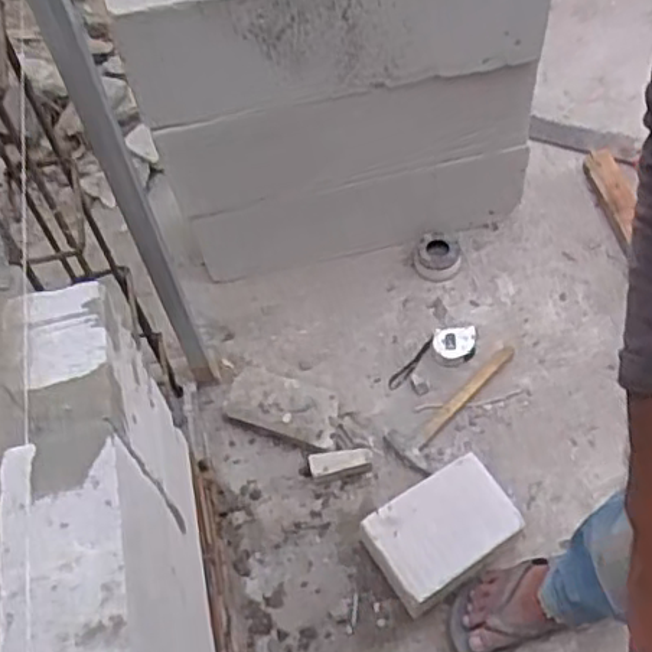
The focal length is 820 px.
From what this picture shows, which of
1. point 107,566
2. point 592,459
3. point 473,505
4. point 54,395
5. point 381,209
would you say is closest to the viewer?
point 107,566

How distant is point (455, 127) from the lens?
1.31 m

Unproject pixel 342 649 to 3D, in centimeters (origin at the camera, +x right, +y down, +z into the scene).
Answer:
(2.5, 46.5, 118.9)

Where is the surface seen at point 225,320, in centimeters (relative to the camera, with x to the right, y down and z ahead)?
(-18.1, -1.0, 151.8)

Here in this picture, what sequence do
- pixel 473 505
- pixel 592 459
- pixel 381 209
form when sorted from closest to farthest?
pixel 473 505 → pixel 592 459 → pixel 381 209

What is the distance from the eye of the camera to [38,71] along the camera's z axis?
1.66 metres

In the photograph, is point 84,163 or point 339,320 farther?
point 84,163

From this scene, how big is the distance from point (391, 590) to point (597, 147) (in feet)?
3.20

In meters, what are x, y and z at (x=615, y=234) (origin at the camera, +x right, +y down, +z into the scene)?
(0.557, -0.176, 1.536)

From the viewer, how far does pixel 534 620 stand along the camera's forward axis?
44.79 inches

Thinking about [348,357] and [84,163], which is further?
[84,163]

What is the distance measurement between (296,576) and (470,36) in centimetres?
83.6

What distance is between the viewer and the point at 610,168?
157.5 centimetres

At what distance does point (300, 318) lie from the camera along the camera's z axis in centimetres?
151.4

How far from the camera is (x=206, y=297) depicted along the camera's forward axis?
1.53 m

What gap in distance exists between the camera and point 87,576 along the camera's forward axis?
0.68 meters

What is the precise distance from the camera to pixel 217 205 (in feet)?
4.59

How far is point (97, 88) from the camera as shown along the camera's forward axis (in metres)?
0.97

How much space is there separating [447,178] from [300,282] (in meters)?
0.34

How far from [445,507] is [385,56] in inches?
25.51

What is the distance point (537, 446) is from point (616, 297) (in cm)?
34.1

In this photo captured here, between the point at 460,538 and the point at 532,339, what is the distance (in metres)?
0.42

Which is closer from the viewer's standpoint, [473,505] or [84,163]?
[473,505]
